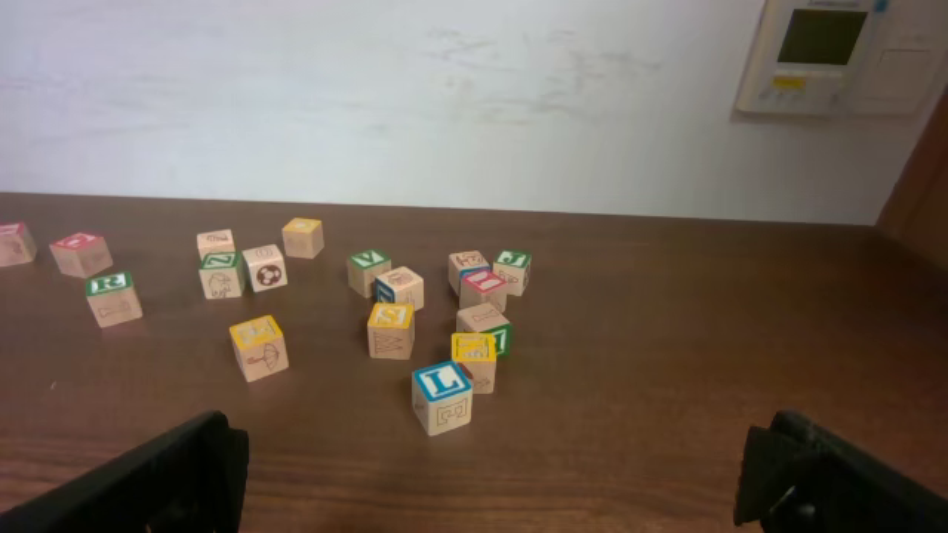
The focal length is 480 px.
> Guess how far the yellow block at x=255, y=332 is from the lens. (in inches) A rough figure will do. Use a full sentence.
The scene depth at the yellow block at x=255, y=332 is 13 inches.
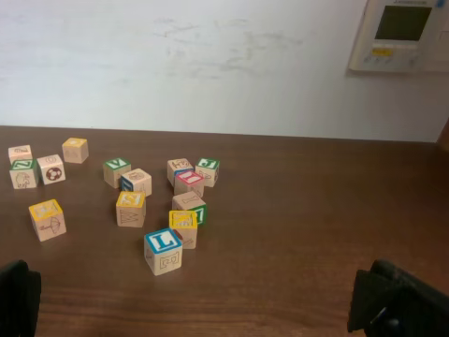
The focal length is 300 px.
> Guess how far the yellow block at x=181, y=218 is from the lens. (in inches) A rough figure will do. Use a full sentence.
The scene depth at the yellow block at x=181, y=218 is 13 inches.
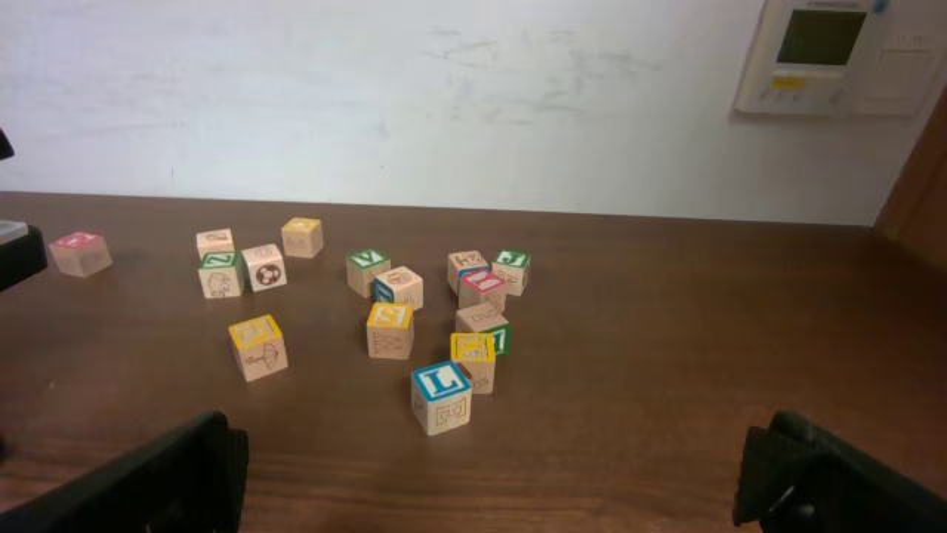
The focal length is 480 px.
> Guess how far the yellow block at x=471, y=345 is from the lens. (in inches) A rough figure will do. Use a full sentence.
The scene depth at the yellow block at x=471, y=345 is 13 inches.
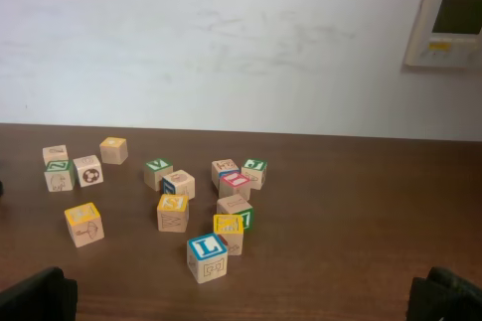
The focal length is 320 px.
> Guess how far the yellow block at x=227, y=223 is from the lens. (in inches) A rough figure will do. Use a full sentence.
The scene depth at the yellow block at x=227, y=223 is 13 inches.
